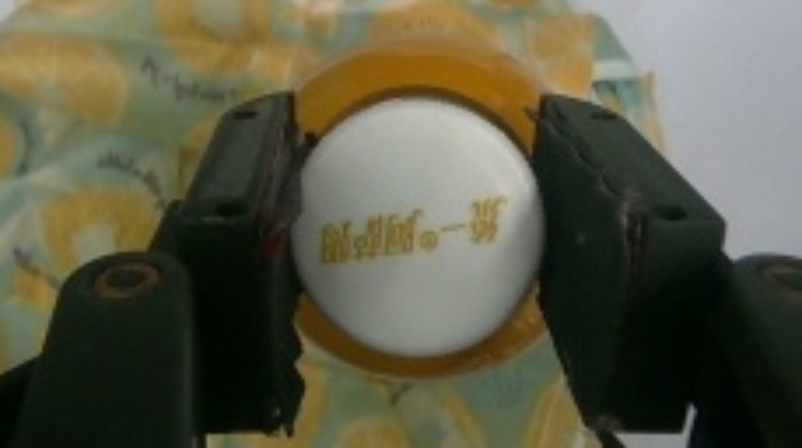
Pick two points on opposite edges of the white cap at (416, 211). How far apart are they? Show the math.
Physical span ≈ 3.3 cm
Edges: (416, 99), (416, 355)
Span in the image = 355 − 99 = 256 px
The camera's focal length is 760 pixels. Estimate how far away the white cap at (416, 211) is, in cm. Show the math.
Distance from the camera = focal length × physical span / span in the image = 760 × 3.3 / 256 = 9.8 cm
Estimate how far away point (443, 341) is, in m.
0.10
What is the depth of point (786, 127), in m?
0.32
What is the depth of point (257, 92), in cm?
27.8
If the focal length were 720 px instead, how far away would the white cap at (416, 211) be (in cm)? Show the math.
Distance from the camera = focal length × physical span / span in the image = 720 × 3.3 / 256 = 9.3 cm
